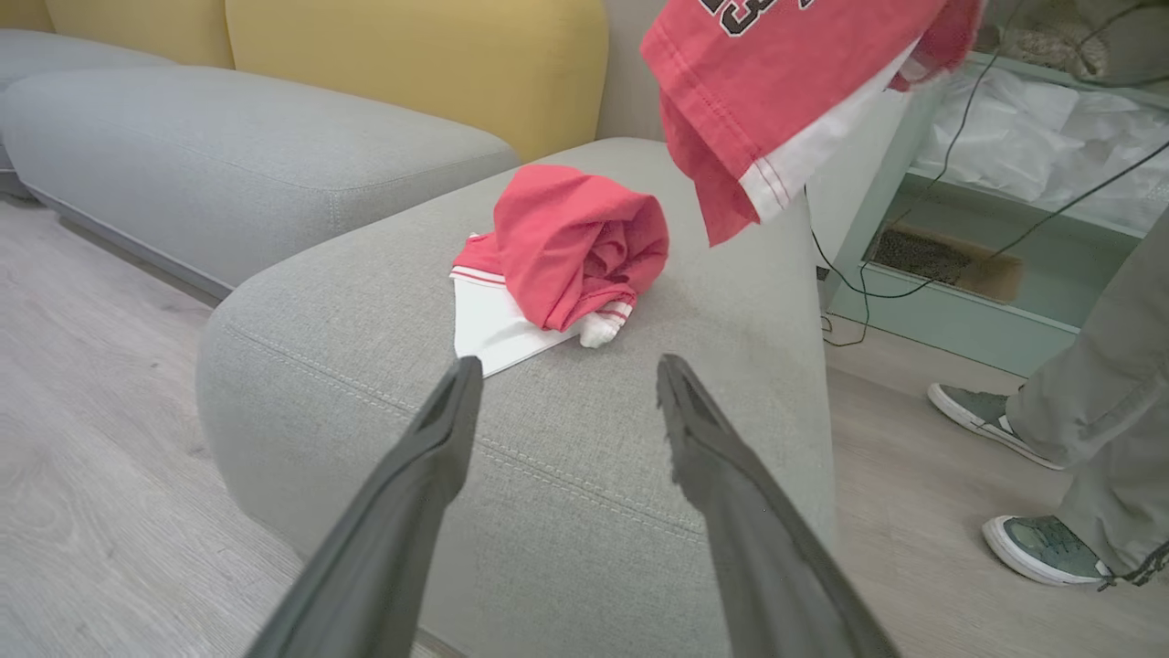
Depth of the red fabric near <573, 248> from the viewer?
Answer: roughly 13.2 in
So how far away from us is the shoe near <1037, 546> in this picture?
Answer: roughly 24.4 in
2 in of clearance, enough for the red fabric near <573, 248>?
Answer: no
